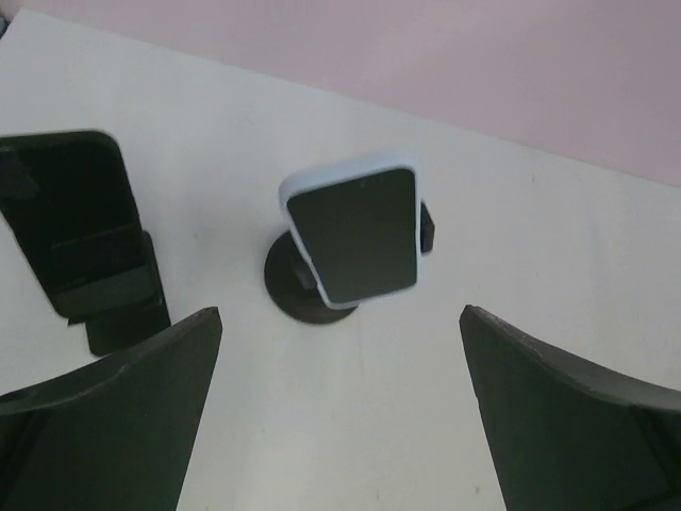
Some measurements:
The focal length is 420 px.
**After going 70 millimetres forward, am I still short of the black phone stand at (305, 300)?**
Yes.

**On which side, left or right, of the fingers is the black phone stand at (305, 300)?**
Should be left.

